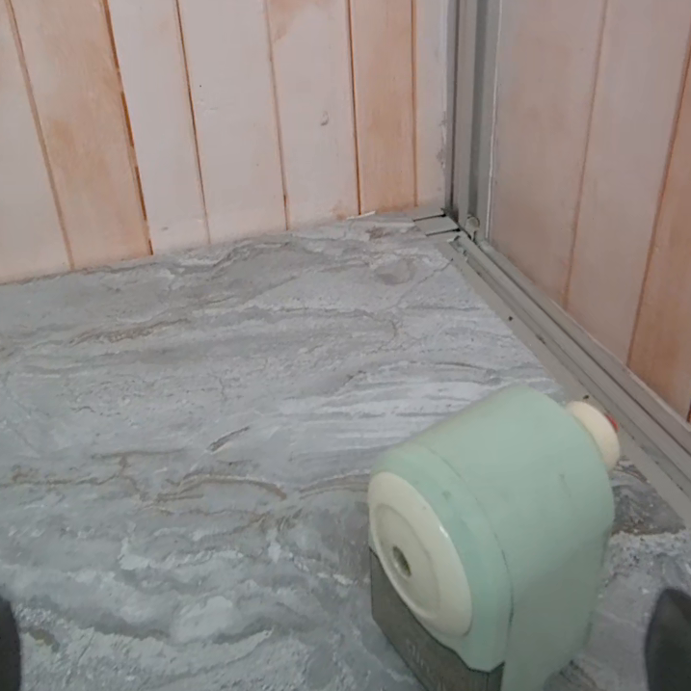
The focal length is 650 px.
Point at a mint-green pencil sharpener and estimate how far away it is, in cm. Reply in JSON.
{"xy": [488, 552], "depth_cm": 17.8}
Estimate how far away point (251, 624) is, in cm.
24.9
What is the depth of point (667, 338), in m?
0.380
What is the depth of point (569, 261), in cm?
46.4
